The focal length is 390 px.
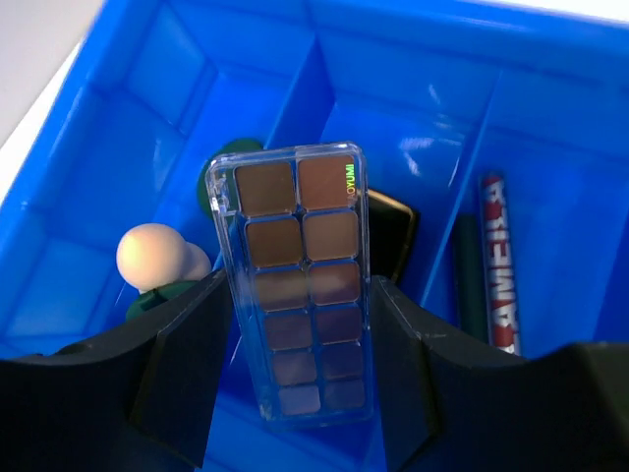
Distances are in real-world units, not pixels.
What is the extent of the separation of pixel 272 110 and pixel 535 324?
0.182 m

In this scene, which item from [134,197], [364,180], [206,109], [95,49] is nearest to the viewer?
[364,180]

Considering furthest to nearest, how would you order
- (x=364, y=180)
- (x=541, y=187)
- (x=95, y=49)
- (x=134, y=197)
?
(x=134, y=197) → (x=541, y=187) → (x=95, y=49) → (x=364, y=180)

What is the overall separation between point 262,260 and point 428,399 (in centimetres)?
8.2

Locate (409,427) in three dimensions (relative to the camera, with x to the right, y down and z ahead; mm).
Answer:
(20, 39, 80)

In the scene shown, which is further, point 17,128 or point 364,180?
point 17,128

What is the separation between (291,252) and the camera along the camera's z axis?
13.6 centimetres

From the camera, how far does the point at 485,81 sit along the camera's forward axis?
161mm

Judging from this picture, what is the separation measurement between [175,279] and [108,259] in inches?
2.16

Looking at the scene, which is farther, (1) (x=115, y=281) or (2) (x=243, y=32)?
(1) (x=115, y=281)

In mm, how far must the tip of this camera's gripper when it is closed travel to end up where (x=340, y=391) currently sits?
48

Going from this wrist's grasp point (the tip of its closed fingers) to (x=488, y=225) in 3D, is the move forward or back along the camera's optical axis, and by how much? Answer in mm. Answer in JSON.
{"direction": "forward", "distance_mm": 35}

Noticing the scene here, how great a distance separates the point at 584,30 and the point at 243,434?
0.196 metres

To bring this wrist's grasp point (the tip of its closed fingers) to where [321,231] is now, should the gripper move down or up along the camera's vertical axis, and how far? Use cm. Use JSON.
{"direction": "up", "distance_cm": 1.9}

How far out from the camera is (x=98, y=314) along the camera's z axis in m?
0.214

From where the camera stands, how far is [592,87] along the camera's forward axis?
14.2cm

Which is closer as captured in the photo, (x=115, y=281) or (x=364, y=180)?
(x=364, y=180)

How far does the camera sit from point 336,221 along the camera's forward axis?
0.132 m

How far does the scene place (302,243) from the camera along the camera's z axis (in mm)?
135

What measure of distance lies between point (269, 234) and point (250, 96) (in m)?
0.136

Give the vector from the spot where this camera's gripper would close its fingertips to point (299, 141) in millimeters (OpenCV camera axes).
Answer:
(-2, -67, 47)

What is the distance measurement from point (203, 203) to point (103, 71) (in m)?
0.082

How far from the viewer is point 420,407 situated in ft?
0.237

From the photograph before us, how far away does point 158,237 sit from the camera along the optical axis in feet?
0.596

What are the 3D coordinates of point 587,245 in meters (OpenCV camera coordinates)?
(0.131, 0.003, 0.184)

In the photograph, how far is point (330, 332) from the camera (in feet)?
0.480

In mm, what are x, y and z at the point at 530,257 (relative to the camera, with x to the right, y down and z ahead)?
(106, 9, 188)
